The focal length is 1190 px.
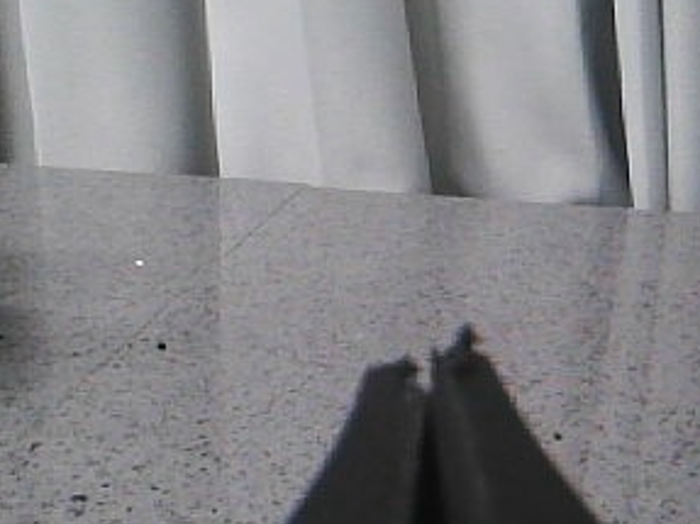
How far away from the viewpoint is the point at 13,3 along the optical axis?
0.75 metres

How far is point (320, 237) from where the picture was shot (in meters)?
0.62

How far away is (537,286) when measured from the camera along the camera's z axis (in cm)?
55.4

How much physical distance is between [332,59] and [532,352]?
0.807 feet

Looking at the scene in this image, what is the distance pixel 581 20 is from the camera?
65.7cm

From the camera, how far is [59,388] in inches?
18.48

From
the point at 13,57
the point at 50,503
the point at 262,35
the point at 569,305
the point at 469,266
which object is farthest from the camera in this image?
the point at 13,57

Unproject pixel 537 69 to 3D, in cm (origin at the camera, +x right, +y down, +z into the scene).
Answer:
(10.8, -11.0, 67.3)

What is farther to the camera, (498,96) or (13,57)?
(13,57)

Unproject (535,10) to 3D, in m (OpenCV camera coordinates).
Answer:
(0.105, -0.142, 0.660)

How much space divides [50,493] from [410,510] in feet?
1.09

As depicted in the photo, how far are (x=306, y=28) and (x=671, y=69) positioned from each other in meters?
0.20

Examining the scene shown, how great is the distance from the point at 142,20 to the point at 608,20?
0.902 ft

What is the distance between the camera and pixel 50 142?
74.5 cm

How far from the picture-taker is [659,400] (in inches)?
17.58

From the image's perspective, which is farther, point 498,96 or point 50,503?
point 498,96

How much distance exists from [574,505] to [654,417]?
36.2 centimetres

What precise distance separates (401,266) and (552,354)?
0.11m

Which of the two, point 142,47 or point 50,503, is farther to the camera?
point 142,47

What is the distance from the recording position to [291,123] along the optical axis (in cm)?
69.0

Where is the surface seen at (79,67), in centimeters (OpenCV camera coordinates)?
(-16.2, -11.8, 72.3)

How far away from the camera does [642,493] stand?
0.39 metres

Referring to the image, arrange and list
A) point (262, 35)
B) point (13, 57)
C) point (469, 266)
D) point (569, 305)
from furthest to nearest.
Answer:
point (13, 57) → point (262, 35) → point (469, 266) → point (569, 305)
